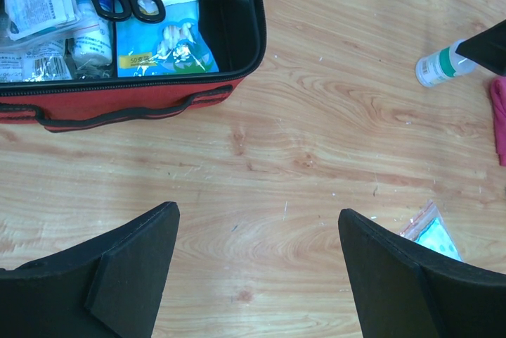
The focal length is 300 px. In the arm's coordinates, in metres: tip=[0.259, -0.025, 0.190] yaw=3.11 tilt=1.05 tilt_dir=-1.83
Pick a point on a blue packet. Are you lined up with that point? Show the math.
Blue packet: pixel (162, 48)
Spot straight below the gripper: (194, 210)
Gap right in the image ≈ -0.045 m
Gap up in the image ≈ 0.149 m
Image right, in the arm's axes = (cos(yaw), sin(yaw)) = (cos(3.11), sin(3.11)) = (-1.000, 0.032)
Image up, in the arm's axes = (-sin(yaw), cos(yaw)) = (-0.032, -1.000)
Move = gap right × image right + gap up × image up = -0.045 × (-1.000, 0.032) + 0.149 × (-0.032, -1.000) = (0.040, -0.150) m
New position = tip + move = (0.259, -0.025) + (0.040, -0.150) = (0.299, -0.175) m
Length of the move = √(0.040² + (-0.150)²) = 0.155 m
Lined up (within 0.02 m)? 0.155 ≥ 0.02, so no
